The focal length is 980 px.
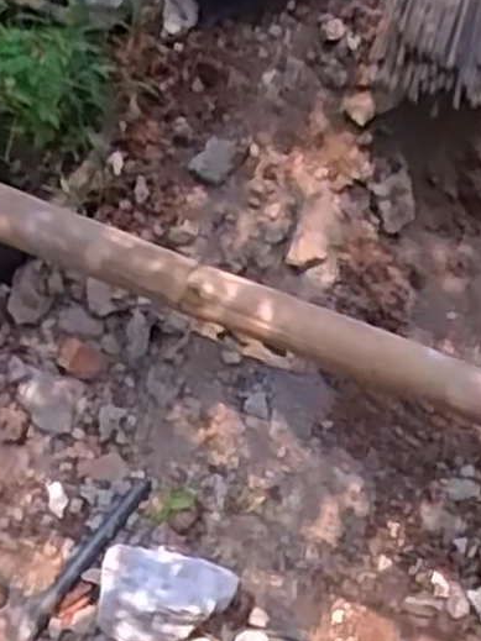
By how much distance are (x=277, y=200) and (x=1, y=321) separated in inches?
18.49

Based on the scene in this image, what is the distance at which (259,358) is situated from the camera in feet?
4.587

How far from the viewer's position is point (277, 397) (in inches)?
54.97

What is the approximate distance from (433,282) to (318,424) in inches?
10.12

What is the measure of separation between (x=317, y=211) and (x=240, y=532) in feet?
1.522

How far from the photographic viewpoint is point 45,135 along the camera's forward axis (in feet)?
4.962

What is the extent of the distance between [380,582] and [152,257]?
1.785 ft

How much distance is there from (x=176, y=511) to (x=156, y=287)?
0.344 metres

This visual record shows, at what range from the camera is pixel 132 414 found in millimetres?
1464

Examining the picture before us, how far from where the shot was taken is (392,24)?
4.178 ft

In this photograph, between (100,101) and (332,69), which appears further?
(100,101)

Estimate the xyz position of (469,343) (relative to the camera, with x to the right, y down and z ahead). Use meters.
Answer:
(0.324, 0.033, 1.369)

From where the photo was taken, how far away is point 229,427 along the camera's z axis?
141.3cm

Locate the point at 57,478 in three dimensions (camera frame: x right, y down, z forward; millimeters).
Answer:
(-276, 240, 1487)

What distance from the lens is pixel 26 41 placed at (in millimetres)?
1569

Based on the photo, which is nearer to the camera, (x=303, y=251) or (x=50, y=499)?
(x=303, y=251)

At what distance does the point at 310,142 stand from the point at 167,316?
1.050 ft

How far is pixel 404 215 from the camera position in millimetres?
1333

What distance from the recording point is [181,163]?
1444mm

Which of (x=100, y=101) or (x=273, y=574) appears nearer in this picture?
(x=273, y=574)

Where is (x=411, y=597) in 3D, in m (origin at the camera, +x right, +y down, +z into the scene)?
(0.235, 0.382, 1.309)
